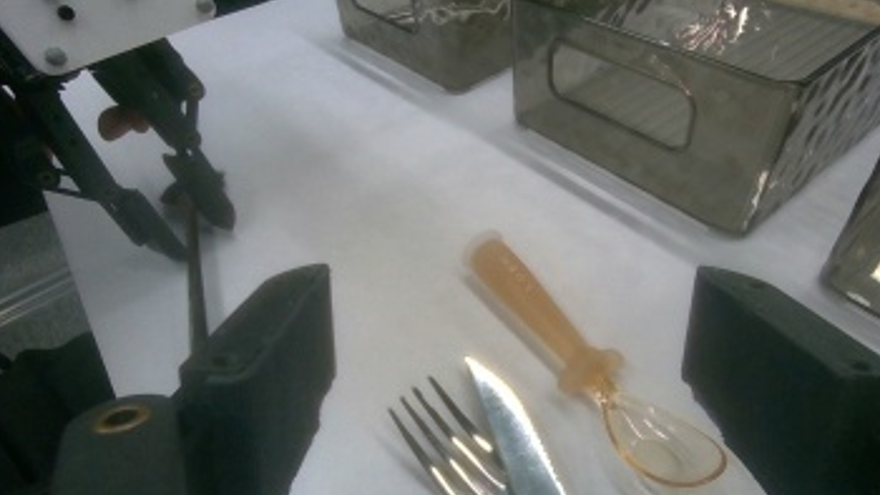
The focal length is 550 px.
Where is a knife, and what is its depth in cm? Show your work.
Location: (536, 486)
Endpoints: (506, 469), (545, 452)
Size in pixels = √((545 − 506)² + (469 − 452)²) = 43 px
True size ≈ 1.4 cm
Depth = focal length × true size / size in pixels = 550 × 1.4 / 43 = 17.9 cm
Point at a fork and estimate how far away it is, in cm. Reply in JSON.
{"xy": [466, 473], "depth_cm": 18.1}
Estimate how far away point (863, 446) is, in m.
0.067
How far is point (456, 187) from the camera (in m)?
0.291
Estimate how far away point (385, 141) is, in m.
0.328
